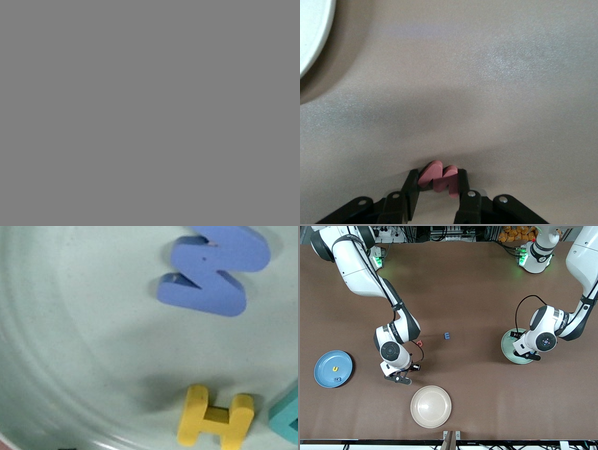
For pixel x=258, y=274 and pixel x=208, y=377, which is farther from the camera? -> Pixel x=208, y=377.
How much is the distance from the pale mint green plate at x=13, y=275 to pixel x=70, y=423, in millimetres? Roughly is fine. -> Approx. 71 millimetres.
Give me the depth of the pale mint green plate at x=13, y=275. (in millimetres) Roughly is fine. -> Approx. 158 millimetres.
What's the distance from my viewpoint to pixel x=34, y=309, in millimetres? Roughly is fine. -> Approx. 166 millimetres.
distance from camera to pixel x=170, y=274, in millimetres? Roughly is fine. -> Approx. 147 millimetres.
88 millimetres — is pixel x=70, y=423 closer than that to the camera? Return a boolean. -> False
